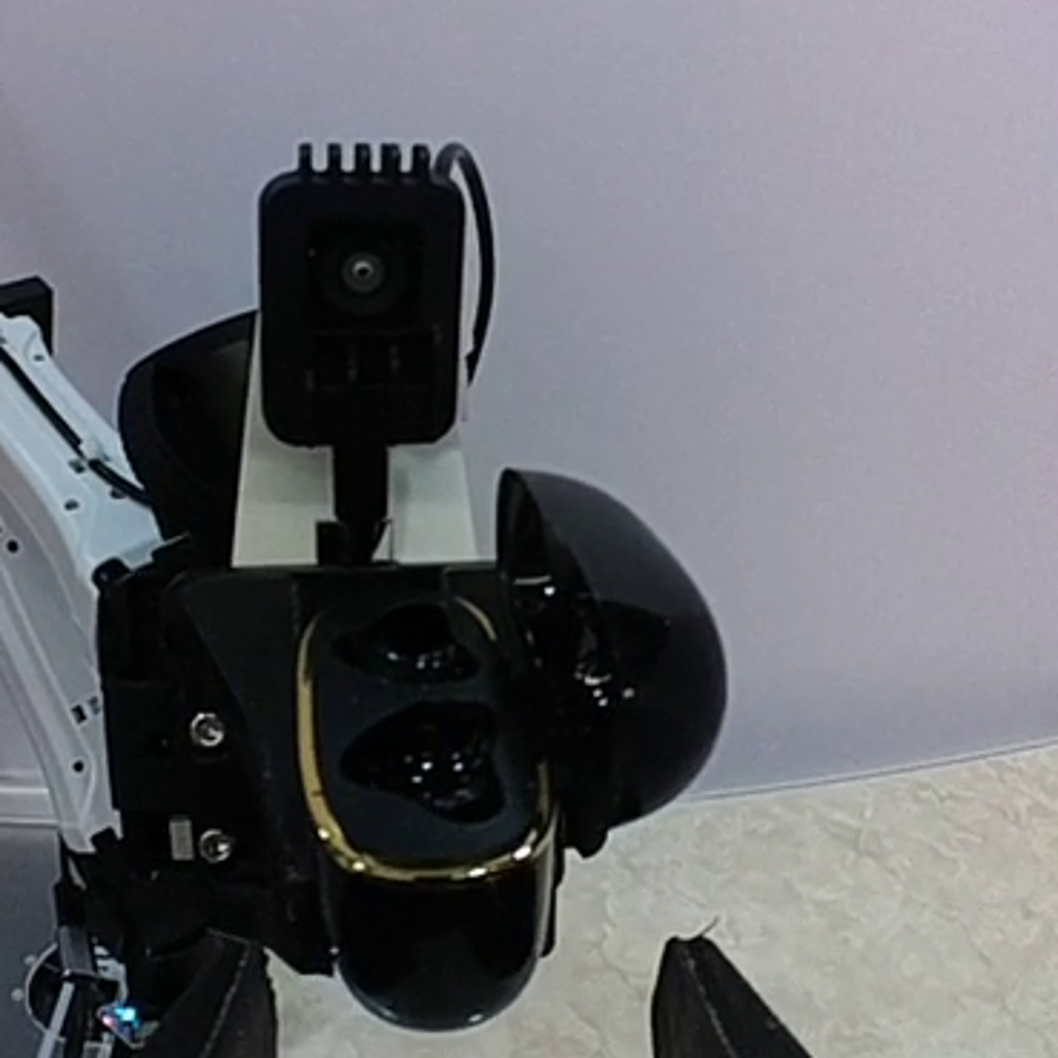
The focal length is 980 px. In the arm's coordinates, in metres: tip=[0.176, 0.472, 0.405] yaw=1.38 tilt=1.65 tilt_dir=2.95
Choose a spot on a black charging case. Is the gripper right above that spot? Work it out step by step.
Black charging case: at (425, 821)
Spot straight below the gripper: (461, 990)
Error right in the image: about -0.002 m
Error up in the image: about -0.001 m
Image right, in the arm's axes = (cos(yaw), sin(yaw)) = (cos(1.38), sin(1.38)) = (0.190, 0.982)
Image up, in the arm's axes = (-sin(yaw), cos(yaw)) = (-0.982, 0.190)
Move = error right * image right + error up * image up = -0.002 * (0.190, 0.982) + (-0.001) * (-0.982, 0.190) = (0.001, -0.002) m
Goal = tip + move = (0.176, 0.472) + (0.001, -0.002) = (0.177, 0.470) m
Length of the move = sqrt(0.001^2 + (-0.002)^2) = 0.002 m
Lined up (within 0.02 m)? 0.002 < 0.02, so yes
